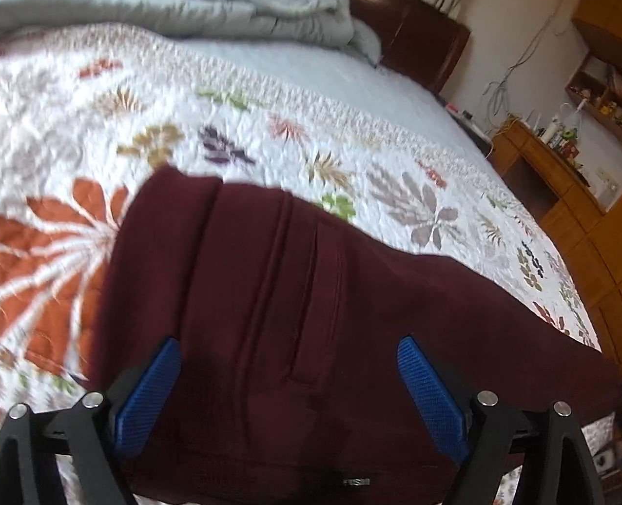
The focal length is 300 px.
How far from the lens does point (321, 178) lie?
362 mm

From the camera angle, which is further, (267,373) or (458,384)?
(267,373)

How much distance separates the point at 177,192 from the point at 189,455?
0.134 meters

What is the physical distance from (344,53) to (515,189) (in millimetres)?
1580

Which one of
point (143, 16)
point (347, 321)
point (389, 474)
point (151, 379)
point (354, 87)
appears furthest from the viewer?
point (354, 87)

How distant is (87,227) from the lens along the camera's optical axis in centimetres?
16.0

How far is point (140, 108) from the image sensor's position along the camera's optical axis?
28.9cm

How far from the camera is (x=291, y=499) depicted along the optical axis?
0.099 metres

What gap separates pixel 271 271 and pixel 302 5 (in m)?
1.125

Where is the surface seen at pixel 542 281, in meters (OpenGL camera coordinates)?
(0.457, -0.053, -0.462)

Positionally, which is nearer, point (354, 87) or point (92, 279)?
point (92, 279)

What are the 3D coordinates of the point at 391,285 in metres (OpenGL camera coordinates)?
(0.060, -0.024, -0.217)

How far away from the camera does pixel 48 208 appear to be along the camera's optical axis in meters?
0.156

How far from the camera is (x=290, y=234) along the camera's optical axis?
17.5 cm

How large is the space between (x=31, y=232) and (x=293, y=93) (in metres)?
0.539

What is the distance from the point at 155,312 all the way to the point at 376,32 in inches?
74.50

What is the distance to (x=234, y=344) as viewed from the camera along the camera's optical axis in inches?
5.24

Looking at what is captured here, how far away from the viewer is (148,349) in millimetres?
112

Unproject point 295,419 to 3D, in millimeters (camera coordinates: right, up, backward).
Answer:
(-6, -79, -128)

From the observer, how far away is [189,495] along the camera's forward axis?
87mm

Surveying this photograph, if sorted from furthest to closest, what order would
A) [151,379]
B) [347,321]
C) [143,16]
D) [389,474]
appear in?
1. [143,16]
2. [347,321]
3. [389,474]
4. [151,379]

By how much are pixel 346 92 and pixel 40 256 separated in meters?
0.769

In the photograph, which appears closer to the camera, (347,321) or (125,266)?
(125,266)
